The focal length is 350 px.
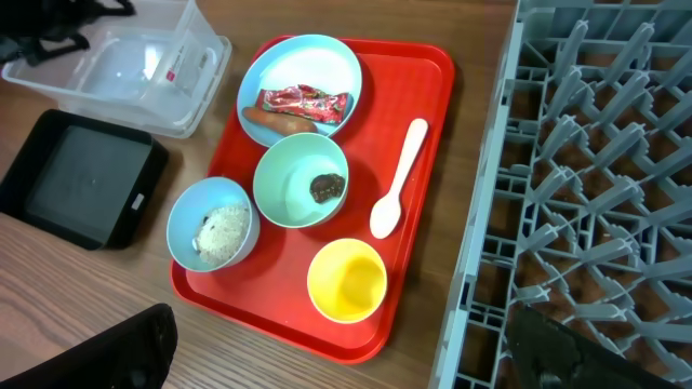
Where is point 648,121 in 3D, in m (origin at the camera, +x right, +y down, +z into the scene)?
(0.325, -0.077, 0.369)

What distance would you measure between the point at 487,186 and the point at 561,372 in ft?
0.810

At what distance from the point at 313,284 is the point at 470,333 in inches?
6.63

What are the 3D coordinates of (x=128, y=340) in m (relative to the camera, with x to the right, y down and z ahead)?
(-0.046, 0.031, 0.074)

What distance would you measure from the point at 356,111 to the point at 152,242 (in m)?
0.342

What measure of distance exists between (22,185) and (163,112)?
31.9 centimetres

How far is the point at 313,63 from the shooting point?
0.515m

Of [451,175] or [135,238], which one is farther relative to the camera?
[135,238]

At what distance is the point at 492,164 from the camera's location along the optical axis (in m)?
0.309

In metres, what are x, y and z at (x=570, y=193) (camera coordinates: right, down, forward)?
(0.240, 0.000, 0.366)

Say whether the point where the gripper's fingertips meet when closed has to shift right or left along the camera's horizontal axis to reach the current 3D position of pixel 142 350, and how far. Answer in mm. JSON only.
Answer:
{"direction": "left", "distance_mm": 45}

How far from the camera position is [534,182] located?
15.06 inches

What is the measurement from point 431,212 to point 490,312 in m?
0.123

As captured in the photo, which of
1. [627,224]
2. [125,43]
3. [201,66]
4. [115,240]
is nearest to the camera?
[627,224]

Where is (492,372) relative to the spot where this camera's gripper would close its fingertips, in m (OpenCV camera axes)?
(0.144, 0.137, 0.239)

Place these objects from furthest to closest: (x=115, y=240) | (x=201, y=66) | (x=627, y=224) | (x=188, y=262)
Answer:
(x=201, y=66), (x=115, y=240), (x=188, y=262), (x=627, y=224)

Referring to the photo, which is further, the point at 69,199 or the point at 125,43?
the point at 125,43

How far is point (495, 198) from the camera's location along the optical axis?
15.48 inches

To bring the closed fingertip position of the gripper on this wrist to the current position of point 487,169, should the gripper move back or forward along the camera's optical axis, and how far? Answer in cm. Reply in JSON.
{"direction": "forward", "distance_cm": 21.4}

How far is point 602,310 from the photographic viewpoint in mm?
293

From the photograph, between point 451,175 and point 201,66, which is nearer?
point 451,175

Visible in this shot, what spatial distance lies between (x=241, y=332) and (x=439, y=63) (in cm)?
42.5

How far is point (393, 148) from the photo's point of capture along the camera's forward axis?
0.446 m

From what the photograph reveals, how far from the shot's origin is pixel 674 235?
33.2 cm

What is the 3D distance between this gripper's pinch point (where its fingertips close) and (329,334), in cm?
32.6

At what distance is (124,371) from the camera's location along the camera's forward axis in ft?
0.243

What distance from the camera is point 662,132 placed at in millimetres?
363
